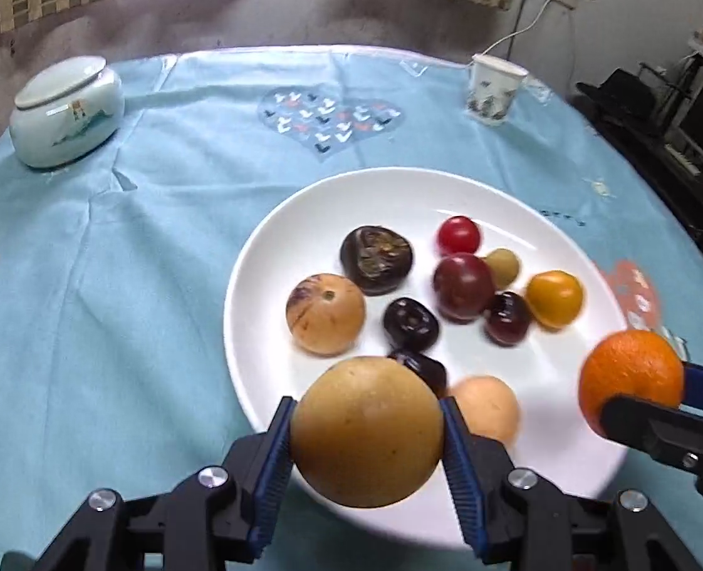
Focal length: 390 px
Depth reading at the point at (176,465), in cm? Don't use digits. Answer: Sixteen centimetres
Estimate how far from the lens the point at (660,429) is. Give it in cm. Don't use digits. Answer: Nine centimetres
How far is the point at (616,358) from where the picture was taken, in cm? Don't use digits. Answer: Eleven centimetres
What's nearer the camera in this picture, the point at (557,385) or the point at (296,489)? Answer: The point at (296,489)
